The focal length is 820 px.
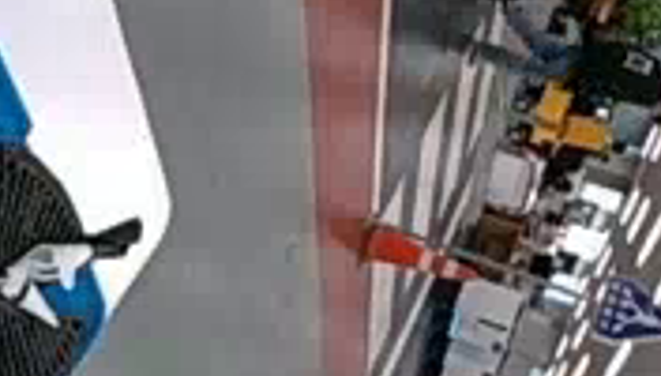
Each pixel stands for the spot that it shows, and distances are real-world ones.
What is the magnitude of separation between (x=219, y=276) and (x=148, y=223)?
7.764 feet

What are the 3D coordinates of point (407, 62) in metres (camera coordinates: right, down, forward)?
(0.439, -0.699, 4.712)

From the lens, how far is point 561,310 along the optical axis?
29.330 feet

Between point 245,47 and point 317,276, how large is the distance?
6.508 feet

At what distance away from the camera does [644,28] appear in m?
10.061

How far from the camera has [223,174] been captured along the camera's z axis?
288.6 centimetres

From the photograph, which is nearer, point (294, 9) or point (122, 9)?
point (122, 9)

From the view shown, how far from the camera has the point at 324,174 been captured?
3991mm

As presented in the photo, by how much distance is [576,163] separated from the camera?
943.8 cm

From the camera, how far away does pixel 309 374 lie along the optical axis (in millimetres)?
5052

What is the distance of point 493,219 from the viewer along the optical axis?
8.990 meters

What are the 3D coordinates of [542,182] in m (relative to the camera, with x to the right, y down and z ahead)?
(2.451, -0.047, 9.411)

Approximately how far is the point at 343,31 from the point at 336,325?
228.4cm

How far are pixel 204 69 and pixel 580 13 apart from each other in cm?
852.1

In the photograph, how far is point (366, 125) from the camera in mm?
4425

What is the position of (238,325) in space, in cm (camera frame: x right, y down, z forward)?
(-39.8, 60.2, 350.7)

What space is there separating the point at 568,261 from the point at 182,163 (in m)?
7.370

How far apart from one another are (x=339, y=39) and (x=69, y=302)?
3.097 metres

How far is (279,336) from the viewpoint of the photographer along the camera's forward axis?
4.189 meters
